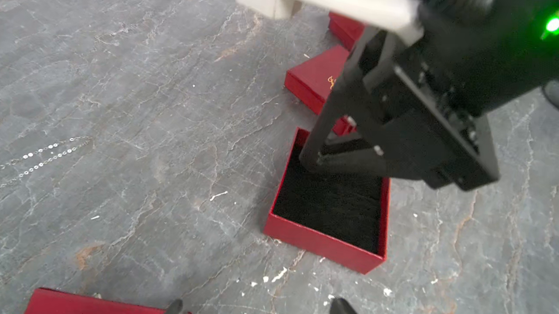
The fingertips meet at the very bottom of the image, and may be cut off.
Q: Question for the scene: gripper goes 200 millimeters ahead in its facing direction — is the lift-off lid jewelry box at pixel (x=328, y=242) still beyond it? Yes or no?
A: No
Q: In this wrist-cam shot, is the lift-off lid jewelry box at pixel (x=328, y=242) on the left or the right side of the fingers?
A: Right
